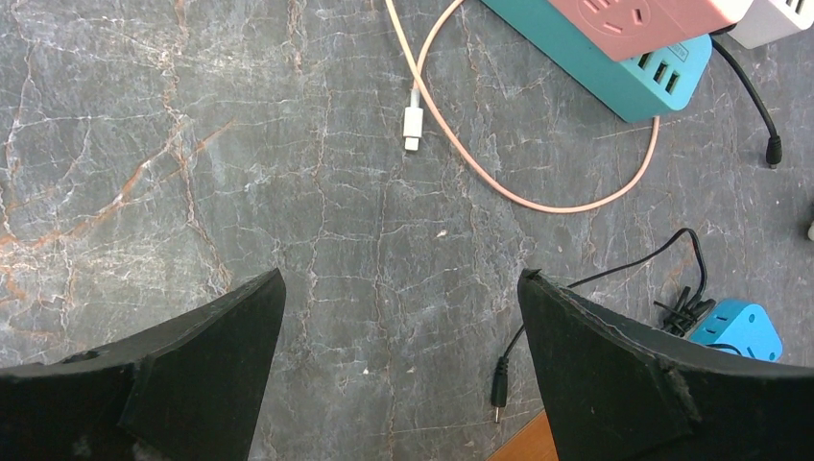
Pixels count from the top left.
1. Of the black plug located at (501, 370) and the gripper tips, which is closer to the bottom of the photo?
The black plug located at (501, 370) is closer to the bottom edge than the gripper tips.
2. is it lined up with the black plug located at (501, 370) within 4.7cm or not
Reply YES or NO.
NO.
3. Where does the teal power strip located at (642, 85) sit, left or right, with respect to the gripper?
That's right.
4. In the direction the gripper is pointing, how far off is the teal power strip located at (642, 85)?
I'd say 11.0cm.
